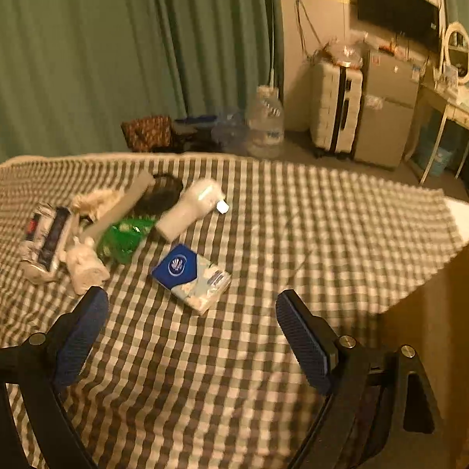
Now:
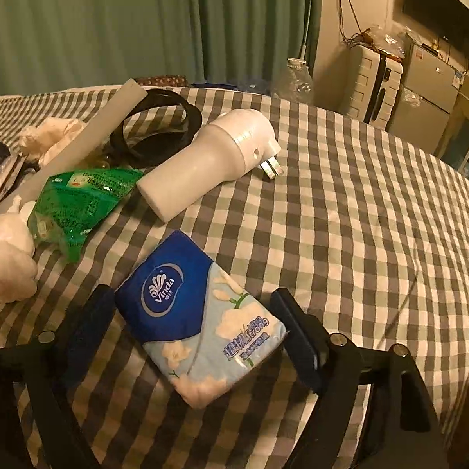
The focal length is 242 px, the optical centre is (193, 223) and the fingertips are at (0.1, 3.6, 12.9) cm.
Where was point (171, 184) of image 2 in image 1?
[171, 223]
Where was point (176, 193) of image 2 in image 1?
[174, 228]
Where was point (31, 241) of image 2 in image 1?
[100, 260]
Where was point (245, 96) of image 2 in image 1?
[207, 162]
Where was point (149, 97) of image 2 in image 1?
[153, 178]
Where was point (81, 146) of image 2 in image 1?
[121, 210]
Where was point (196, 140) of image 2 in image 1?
[180, 199]
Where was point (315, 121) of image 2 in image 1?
[251, 171]
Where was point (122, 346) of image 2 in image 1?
[157, 299]
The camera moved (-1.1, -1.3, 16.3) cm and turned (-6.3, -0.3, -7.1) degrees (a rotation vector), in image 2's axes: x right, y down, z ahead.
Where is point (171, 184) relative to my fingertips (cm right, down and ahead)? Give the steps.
In image 1: (171, 223)
Lens distortion: too large to triangulate
Estimated depth ≈ 14.4 cm
Right of the camera = (x - centre x) * depth / focal length = (171 - 193) * 14.4 / 242 = -1.3 cm
Down from the camera = (y - centre y) * depth / focal length = (184 - 223) * 14.4 / 242 = -2.3 cm
Offset = (right, down, depth) - fingertips = (-1.3, -2.3, 14.4) - (0.1, 3.6, 12.9) = (-1.4, -5.9, 1.5) cm
Between the fingers? no
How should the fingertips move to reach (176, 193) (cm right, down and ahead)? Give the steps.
In image 1: (174, 228)
Lens distortion: small
With the camera's turn undone = (174, 228) rotated by (6.3, 0.3, 7.1) degrees = (176, 199)
Parallax in y = 199 - 193 = 6 px, too small to triangulate
Estimated depth ≈ 14.5 cm
Right of the camera = (x - centre x) * depth / focal length = (176 - 193) * 14.5 / 242 = -1.0 cm
Down from the camera = (y - centre y) * depth / focal length = (193 - 223) * 14.5 / 242 = -1.8 cm
Offset = (right, down, depth) - fingertips = (-1.0, -1.8, 14.5) - (0.1, 3.6, 12.9) = (-1.1, -5.4, 1.6) cm
Between the fingers? no
